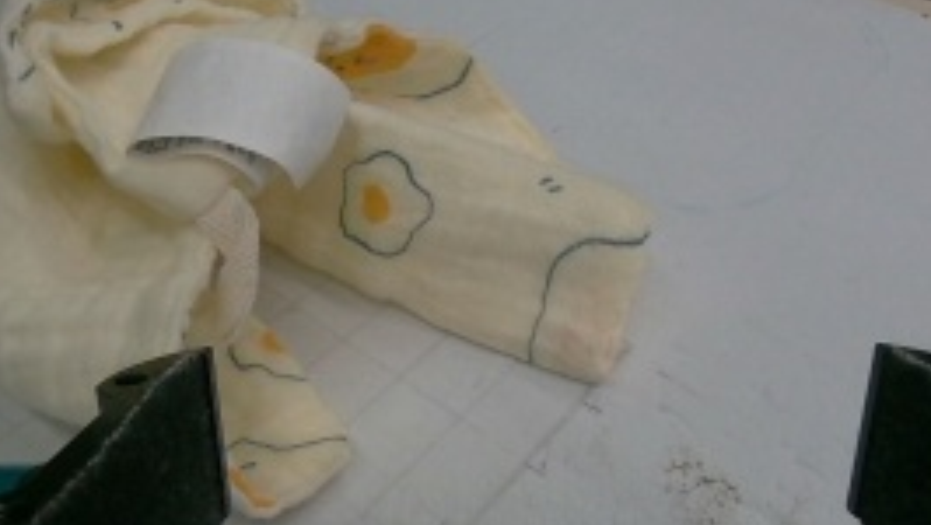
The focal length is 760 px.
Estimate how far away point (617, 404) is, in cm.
19.0
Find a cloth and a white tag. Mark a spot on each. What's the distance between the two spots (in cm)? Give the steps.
Cloth: pixel (78, 264), depth ~ 16.9 cm
White tag: pixel (250, 103), depth ~ 15.8 cm
Offset across the image ~ 5.2 cm
Depth offset = 16.9 - 15.8 = 1.1 cm
Total distance = sqrt(offset across the image**2 + depth offset**2) = sqrt(5.2**2 + 1.1**2) = 5.3 cm
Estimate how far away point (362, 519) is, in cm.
16.7
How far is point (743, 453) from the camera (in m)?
0.18
